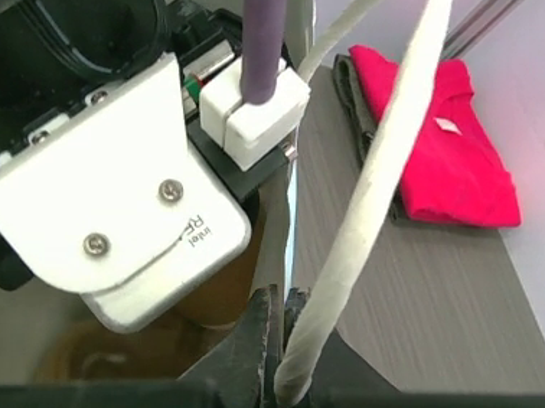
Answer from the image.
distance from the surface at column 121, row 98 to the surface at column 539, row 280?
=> That's roughly 0.70 m.
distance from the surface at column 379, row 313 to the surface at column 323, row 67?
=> That's roughly 0.33 m.
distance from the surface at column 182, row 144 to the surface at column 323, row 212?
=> That's roughly 0.47 m.
